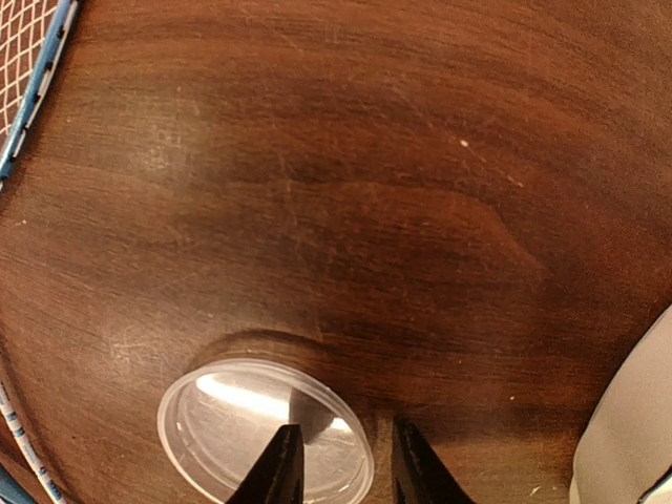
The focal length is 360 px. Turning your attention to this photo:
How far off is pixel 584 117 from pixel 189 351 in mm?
123

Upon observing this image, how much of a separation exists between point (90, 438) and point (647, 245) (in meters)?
0.210

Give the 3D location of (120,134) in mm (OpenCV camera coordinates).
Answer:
(-61, -32, 82)

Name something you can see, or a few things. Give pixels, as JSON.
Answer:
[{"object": "white scalloped bowl", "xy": [630, 441]}, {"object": "clear round lid", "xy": [263, 431]}]

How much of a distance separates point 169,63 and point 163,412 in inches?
4.13

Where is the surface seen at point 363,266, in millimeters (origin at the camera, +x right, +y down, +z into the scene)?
(5, 4, 83)

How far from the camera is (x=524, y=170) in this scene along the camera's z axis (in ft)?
0.246

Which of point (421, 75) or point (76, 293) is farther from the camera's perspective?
point (76, 293)

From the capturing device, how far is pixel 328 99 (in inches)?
3.00

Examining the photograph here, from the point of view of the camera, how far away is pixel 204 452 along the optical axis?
0.101 meters

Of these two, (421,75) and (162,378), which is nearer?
(421,75)

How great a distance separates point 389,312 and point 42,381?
5.69 inches

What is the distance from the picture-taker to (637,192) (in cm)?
7.2

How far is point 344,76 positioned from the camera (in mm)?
75

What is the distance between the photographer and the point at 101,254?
90 mm

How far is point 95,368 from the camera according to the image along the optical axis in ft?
0.326

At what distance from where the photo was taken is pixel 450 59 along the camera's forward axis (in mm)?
72
